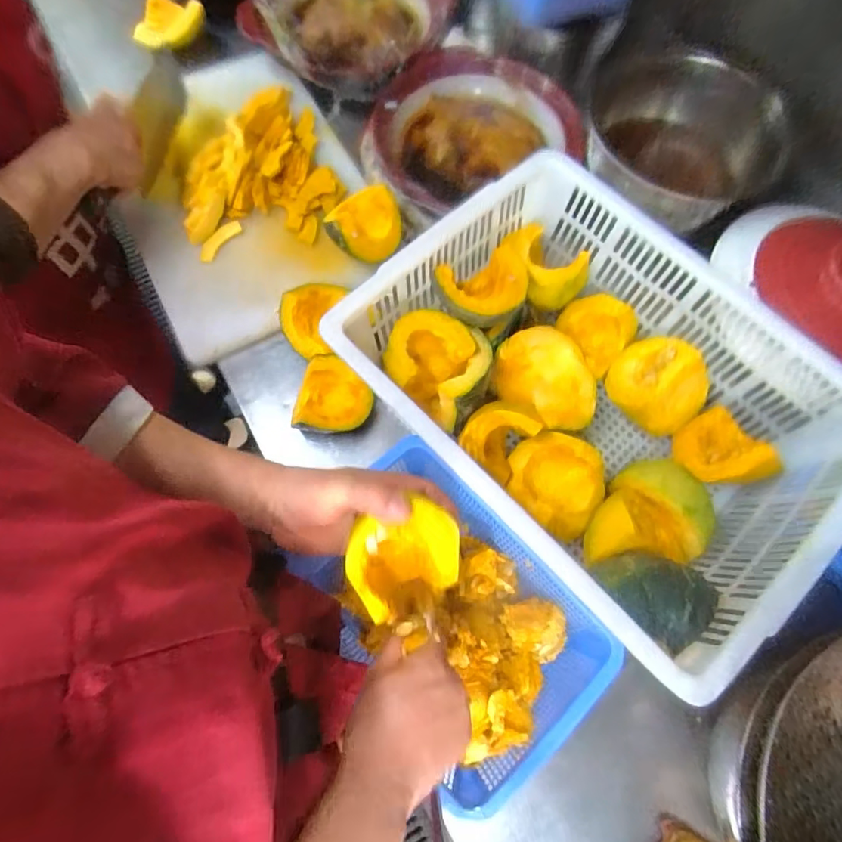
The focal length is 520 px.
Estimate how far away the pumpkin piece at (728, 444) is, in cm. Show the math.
Endpoints: (690, 421), (764, 479)
Real size ≈ 11.3 cm
Size in pixels = √((764 - 690)² + (479 - 421)²) = 94 px
Depth = focal length · real size / size in pixels = 520 · 11.3 / 94 = 62.5 cm
